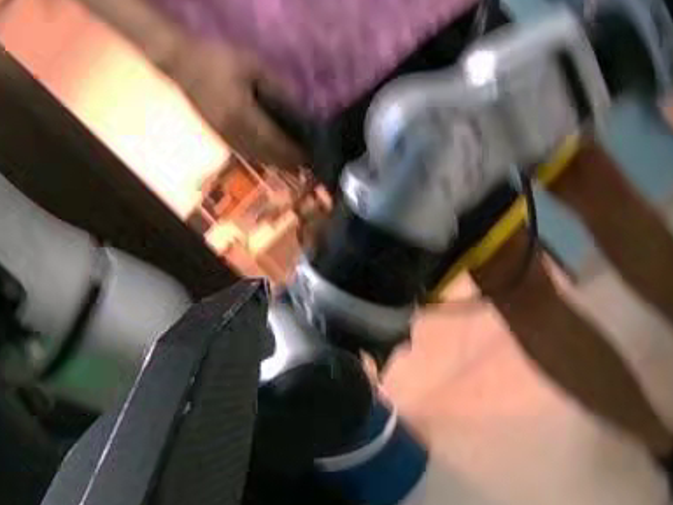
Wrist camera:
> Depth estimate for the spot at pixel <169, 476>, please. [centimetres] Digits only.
7.4
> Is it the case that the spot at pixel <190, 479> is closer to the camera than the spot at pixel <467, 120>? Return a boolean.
True
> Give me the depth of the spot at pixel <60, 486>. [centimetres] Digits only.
7.5
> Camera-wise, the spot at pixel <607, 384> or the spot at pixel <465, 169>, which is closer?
spot at pixel <465, 169>
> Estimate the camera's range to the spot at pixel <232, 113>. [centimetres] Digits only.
72.3
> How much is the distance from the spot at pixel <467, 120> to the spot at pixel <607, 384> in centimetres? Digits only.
71.2
